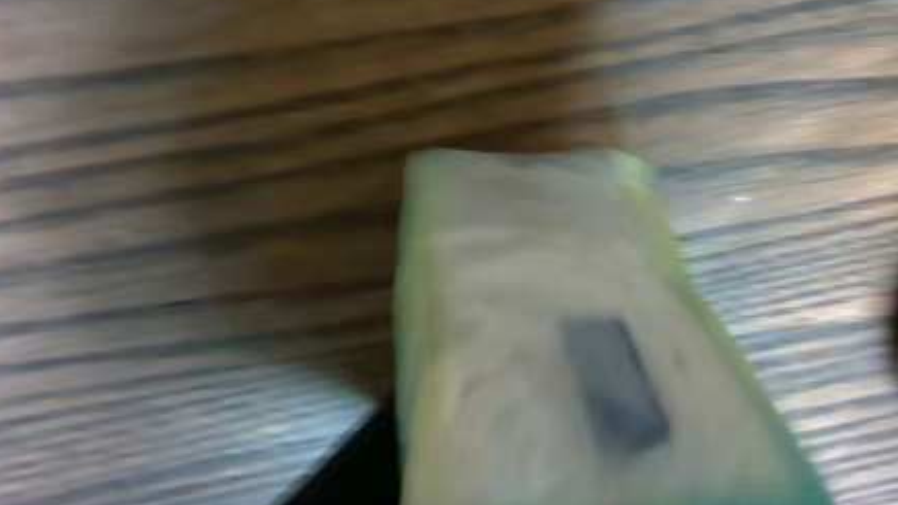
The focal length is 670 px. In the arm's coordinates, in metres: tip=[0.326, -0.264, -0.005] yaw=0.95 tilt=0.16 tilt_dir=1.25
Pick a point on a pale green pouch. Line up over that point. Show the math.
Pale green pouch: at (594, 433)
Going straight down, the gripper lands at: (529, 397)
Gap right in the image: about 0.001 m
Gap up in the image: about 0.024 m (measured in the arm's xy plane; from this camera angle, the point appears below the landing spot)
Image right, in the arm's axes = (cos(yaw), sin(yaw)) = (cos(0.95), sin(0.95)) = (0.582, 0.813)
Image up, in the arm's axes = (-sin(yaw), cos(yaw)) = (-0.813, 0.582)
Move = gap right * image right + gap up * image up = 0.001 * (0.582, 0.813) + 0.024 * (-0.813, 0.582) = (-0.019, 0.015) m
Goal = tip + move = (0.326, -0.264) + (-0.019, 0.015) = (0.307, -0.249) m
Distance to move = sqrt((-0.019)^2 + 0.015^2) = 0.024 m
Lined up to begin with (within 0.02 m)? 0.024 >= 0.02, so no
